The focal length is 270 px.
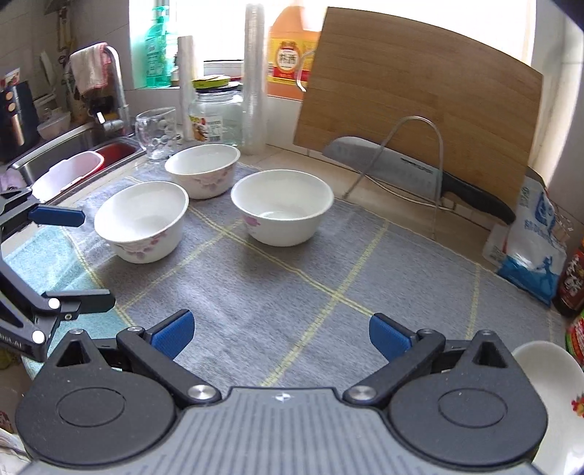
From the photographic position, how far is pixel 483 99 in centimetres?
25.3

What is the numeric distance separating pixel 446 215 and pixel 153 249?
0.428 metres

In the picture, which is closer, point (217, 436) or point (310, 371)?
point (217, 436)

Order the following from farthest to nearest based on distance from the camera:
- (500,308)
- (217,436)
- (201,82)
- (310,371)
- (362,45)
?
(201,82), (362,45), (500,308), (310,371), (217,436)

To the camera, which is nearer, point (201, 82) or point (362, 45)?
point (362, 45)

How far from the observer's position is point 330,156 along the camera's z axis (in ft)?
1.276

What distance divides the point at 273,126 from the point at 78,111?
98.8 cm

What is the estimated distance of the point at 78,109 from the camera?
0.815 m

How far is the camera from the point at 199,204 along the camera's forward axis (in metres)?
0.358

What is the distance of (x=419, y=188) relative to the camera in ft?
1.109

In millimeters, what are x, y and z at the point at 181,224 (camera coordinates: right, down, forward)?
(-107, -28, 275)

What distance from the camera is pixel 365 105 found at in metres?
0.338

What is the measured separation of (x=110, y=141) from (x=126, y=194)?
488mm

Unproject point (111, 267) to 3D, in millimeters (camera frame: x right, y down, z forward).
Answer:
(-201, 20, 274)

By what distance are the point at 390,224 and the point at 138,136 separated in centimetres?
50.3

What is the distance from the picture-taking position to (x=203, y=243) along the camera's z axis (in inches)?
12.20

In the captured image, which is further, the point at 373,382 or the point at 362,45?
the point at 362,45

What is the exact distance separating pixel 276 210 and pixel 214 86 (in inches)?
11.38

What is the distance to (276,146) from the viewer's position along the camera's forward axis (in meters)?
0.539

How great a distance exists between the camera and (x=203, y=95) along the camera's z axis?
0.439 meters

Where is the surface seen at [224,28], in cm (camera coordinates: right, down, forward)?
(-16.6, -63.6, 57.2)

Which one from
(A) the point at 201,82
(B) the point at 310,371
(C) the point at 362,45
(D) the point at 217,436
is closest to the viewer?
(D) the point at 217,436

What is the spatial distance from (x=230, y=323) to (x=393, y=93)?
0.359 m
